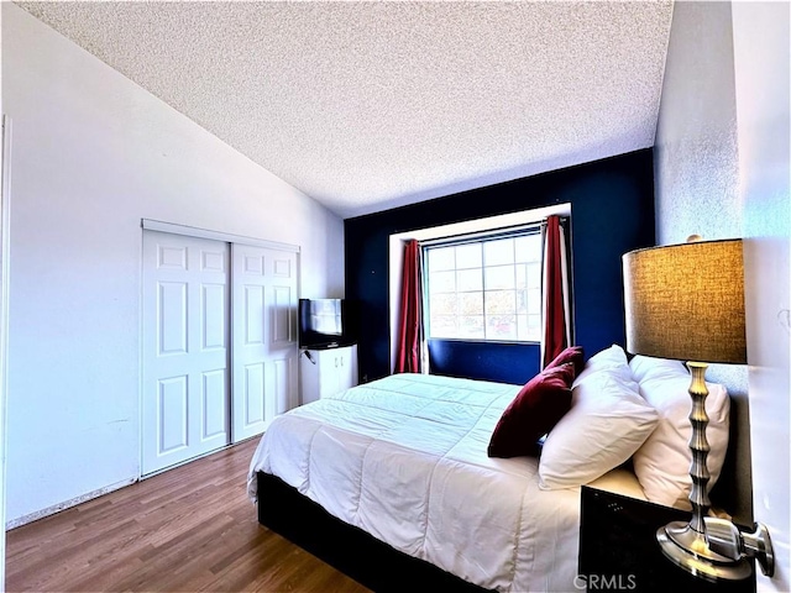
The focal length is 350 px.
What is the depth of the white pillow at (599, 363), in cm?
186.3
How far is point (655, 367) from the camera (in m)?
1.625
